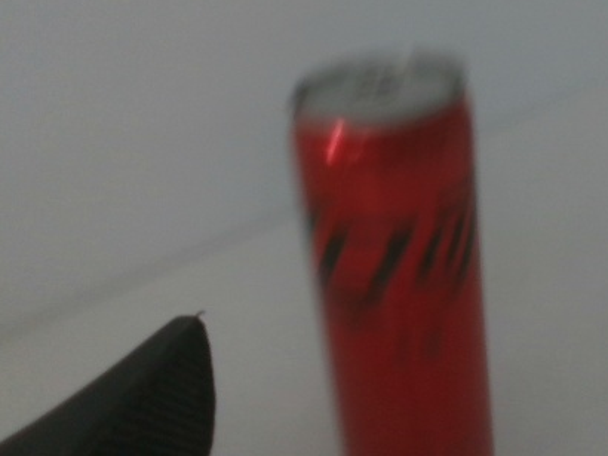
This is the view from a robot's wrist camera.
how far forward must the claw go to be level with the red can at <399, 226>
~8.0 cm
